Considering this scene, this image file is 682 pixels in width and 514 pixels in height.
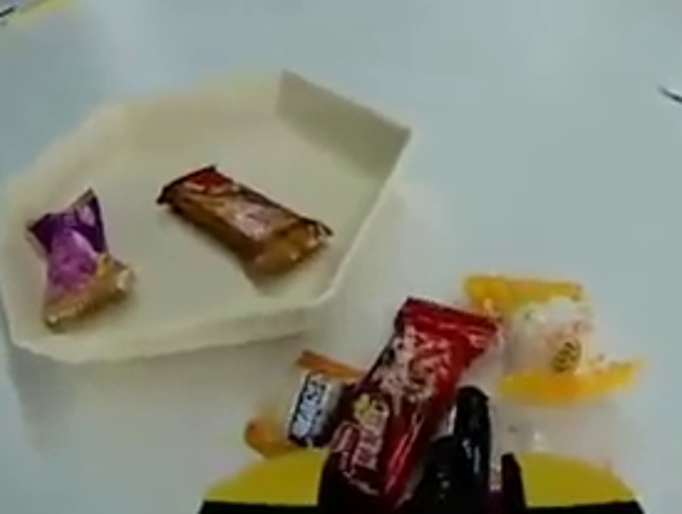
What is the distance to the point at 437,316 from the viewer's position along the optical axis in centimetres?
18.7

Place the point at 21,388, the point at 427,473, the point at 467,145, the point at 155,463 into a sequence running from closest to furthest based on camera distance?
the point at 427,473, the point at 155,463, the point at 21,388, the point at 467,145

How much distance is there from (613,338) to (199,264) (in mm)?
175

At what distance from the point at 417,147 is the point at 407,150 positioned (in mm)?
66

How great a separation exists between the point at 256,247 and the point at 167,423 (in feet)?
0.264

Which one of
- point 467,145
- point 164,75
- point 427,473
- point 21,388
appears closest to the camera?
point 427,473

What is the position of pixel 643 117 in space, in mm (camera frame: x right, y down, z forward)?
(209, -97, 313)

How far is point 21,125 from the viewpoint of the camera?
0.372 meters

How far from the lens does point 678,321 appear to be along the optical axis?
184 millimetres

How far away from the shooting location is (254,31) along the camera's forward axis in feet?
1.576

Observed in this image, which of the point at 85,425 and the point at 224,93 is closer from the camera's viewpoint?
the point at 85,425

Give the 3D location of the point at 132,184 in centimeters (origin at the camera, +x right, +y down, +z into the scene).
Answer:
(-11.7, -3.8, 27.4)

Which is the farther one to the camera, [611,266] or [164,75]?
[164,75]

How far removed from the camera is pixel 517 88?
351 millimetres

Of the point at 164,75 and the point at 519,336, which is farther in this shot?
the point at 164,75

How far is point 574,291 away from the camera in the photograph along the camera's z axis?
0.636 ft

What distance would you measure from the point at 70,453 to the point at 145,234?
4.44 inches

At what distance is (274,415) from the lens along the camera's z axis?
6.68 inches

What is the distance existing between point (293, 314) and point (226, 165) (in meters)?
0.139

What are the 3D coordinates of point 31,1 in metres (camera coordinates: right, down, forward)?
(-0.620, -0.468, 0.795)

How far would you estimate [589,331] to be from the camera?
0.535ft

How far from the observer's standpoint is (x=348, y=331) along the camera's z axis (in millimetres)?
198

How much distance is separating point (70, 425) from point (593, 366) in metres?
0.188
